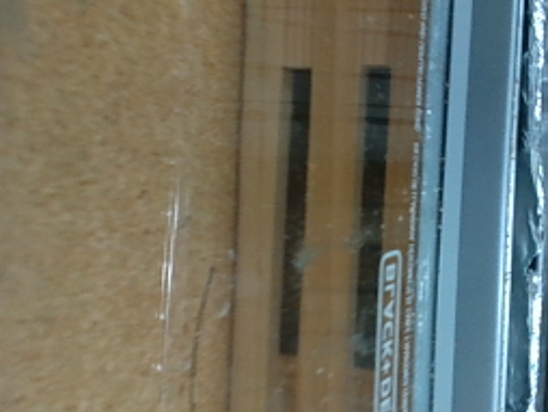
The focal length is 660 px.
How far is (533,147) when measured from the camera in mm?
188

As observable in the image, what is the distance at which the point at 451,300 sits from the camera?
0.187 m

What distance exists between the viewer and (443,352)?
0.608 feet

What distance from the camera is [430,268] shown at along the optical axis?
18.0 cm

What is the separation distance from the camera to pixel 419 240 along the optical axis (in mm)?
180

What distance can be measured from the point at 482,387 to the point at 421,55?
9.6 cm

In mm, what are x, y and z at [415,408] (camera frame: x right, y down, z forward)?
(38, 54, 177)

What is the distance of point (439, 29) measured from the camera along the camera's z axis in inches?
7.23

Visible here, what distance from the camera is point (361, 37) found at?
0.190m

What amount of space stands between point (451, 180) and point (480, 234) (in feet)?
0.057

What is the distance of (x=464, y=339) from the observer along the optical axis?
189 millimetres

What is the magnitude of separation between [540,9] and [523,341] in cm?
9.6

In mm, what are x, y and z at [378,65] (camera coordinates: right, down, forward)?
(30, -41, 189)

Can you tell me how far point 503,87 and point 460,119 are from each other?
0.015 m

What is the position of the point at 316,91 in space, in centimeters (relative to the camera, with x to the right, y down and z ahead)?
(1.2, -3.4, 19.4)

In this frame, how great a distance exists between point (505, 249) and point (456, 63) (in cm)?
5.5

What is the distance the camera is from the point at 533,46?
0.603 feet
